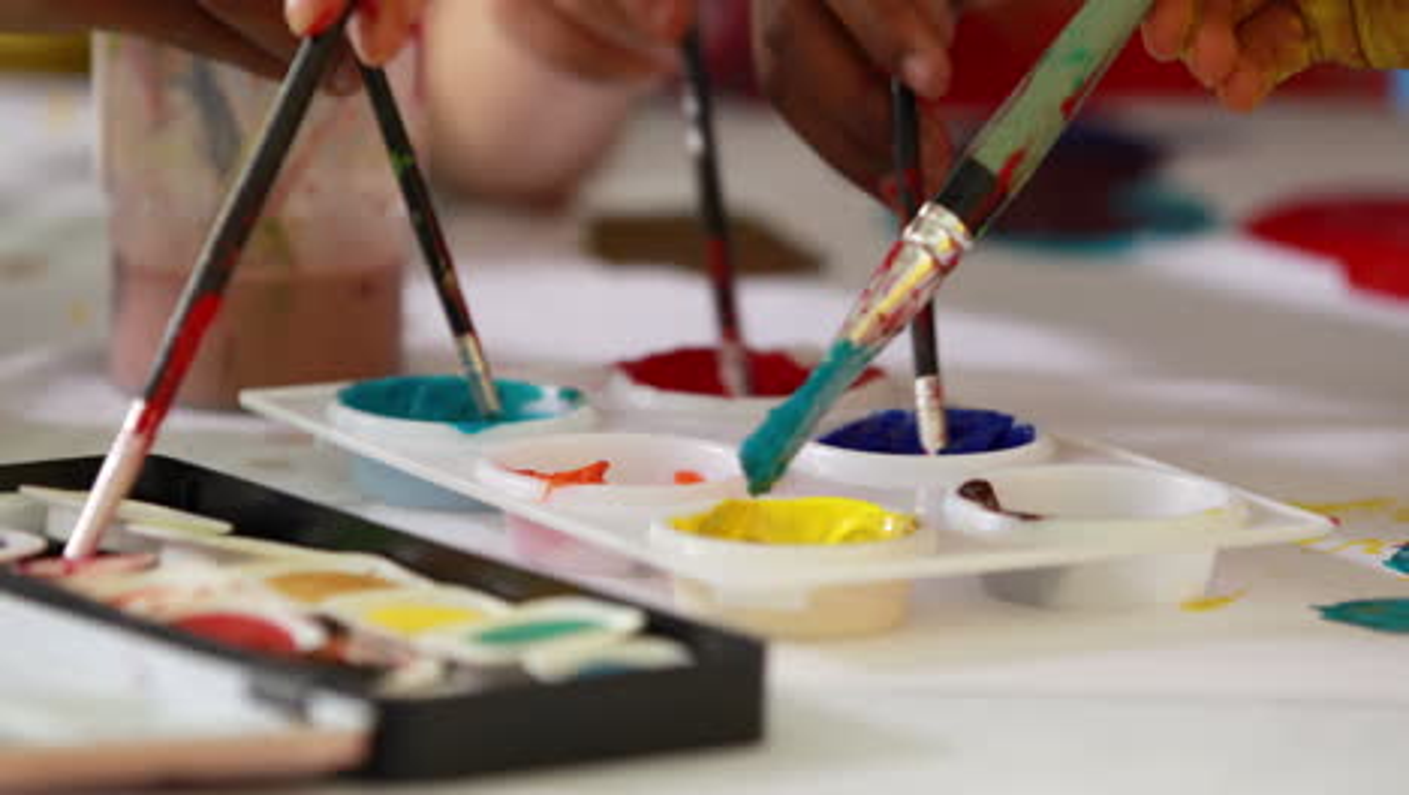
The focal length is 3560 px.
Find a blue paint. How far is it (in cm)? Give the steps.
Location: (456, 402)
Opposite edges: (338, 395), (582, 405)
Size in pixels = sqrt((582 - 338)**2 + (405 - 395)**2) = 244 px
Real size ~ 4.4 cm
Distance from the camera = focal length * real size / size in pixels = 3560 * 4.4 / 244 = 64.2 cm
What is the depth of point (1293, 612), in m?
0.575
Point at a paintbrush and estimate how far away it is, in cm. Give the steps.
Location: (203, 290)
Opposite edges: (76, 555), (347, 13)
Size in pixels = sqrt((347 - 76)**2 + (555 - 13)**2) = 606 px
Real size ~ 9.2 cm
Distance from the camera = focal length * real size / size in pixels = 3560 * 9.2 / 606 = 54.0 cm
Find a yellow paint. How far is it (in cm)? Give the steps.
Location: (799, 522)
Opposite edges: (672, 522), (916, 522)
Size in pixels = 916 - 672 = 244 px
Real size ~ 3.8 cm
Distance from the camera = focal length * real size / size in pixels = 3560 * 3.8 / 244 = 55.4 cm
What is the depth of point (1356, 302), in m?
0.881
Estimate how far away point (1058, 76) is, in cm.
55.1
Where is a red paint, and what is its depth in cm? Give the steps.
Location: (709, 371)
Opposite edges: (618, 365), (880, 374)
Size in pixels = sqrt((880 - 618)**2 + (374 - 365)**2) = 262 px
Real size ~ 5.1 cm
Distance from the camera = focal length * real size / size in pixels = 3560 * 5.1 / 262 = 69.3 cm
